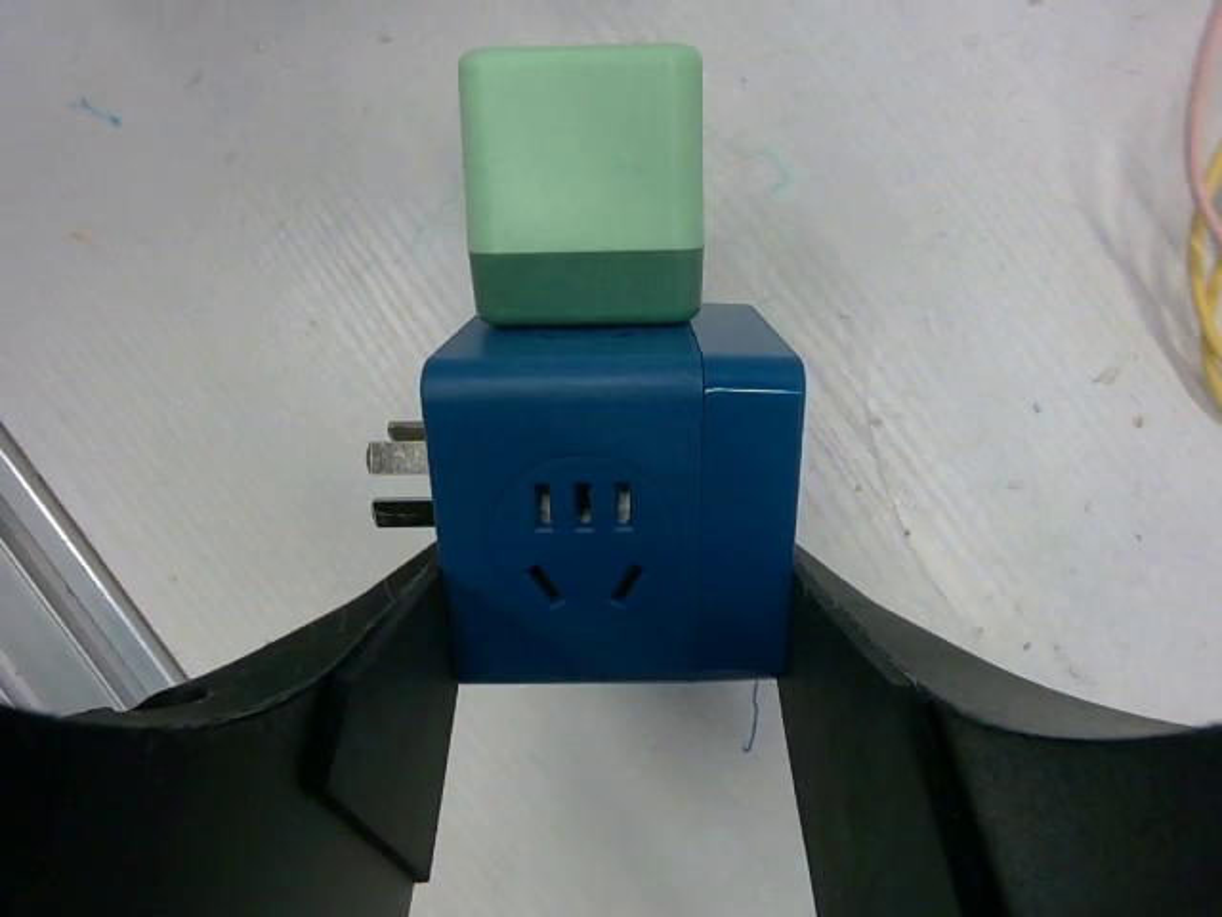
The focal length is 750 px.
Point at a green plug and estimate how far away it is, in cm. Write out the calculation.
Pixel: (583, 170)
Endpoints: (580, 47), (584, 324)
Apparent size = sqrt((584 - 580)^2 + (324 - 47)^2) = 277 px
True size: about 4.3 cm
Distance = focal length * true size / apparent size = 750 * 4.3 / 277 = 11.6 cm
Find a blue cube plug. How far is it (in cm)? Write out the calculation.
Pixel: (613, 467)
Endpoints: (434, 498), (796, 491)
Apparent size = sqrt((796 - 434)^2 + (498 - 491)^2) = 362 px
True size: about 5.6 cm
Distance = focal length * true size / apparent size = 750 * 5.6 / 362 = 11.6 cm
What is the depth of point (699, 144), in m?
0.124
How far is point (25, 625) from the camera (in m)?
0.227
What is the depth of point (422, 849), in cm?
11.5
